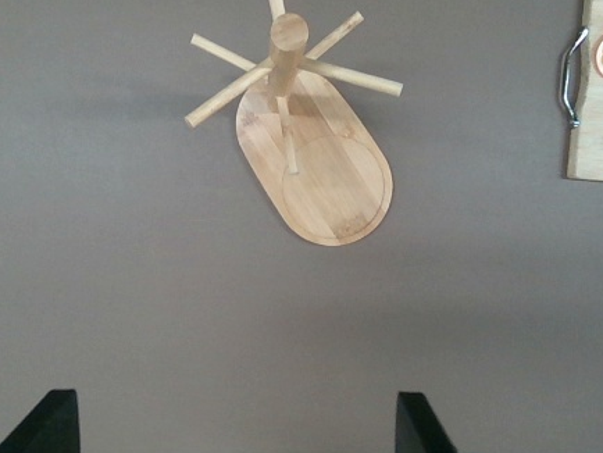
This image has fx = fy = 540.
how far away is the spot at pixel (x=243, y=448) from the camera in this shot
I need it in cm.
65.3 centimeters
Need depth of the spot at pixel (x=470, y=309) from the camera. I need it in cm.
66.3 centimeters
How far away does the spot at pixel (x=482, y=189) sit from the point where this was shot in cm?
65.4 centimeters
